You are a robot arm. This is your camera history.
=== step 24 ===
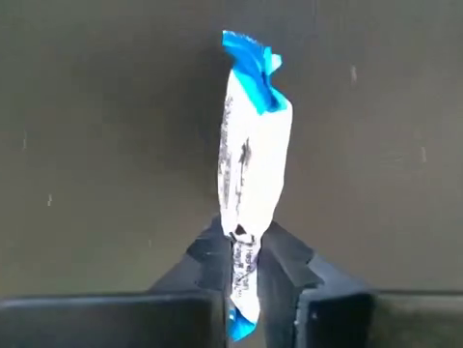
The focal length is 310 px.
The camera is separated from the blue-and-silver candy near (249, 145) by 78 millimetres.
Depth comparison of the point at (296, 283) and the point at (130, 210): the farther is the point at (130, 210).
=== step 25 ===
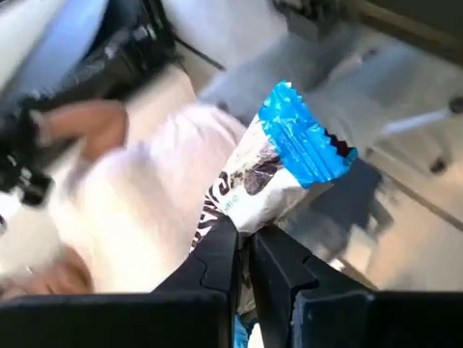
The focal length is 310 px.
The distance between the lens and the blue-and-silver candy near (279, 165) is 88 millimetres.
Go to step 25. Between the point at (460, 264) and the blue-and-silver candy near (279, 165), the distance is 2230 millimetres.
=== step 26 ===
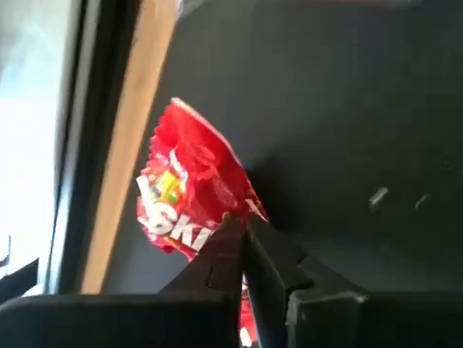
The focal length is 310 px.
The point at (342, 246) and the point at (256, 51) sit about 70 millimetres from each other.
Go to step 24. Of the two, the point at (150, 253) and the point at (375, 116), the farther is the point at (150, 253).
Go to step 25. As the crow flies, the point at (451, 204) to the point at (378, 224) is 547 millimetres.
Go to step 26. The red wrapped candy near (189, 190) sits 102 millimetres from the camera.
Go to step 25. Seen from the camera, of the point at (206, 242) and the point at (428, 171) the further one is the point at (428, 171).
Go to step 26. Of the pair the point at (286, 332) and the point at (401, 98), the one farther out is the point at (401, 98).
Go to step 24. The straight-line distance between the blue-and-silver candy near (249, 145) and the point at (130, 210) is 66 millimetres.
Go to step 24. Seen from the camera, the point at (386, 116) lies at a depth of 96 millimetres.
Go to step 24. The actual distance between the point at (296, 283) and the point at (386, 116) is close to 62 millimetres.
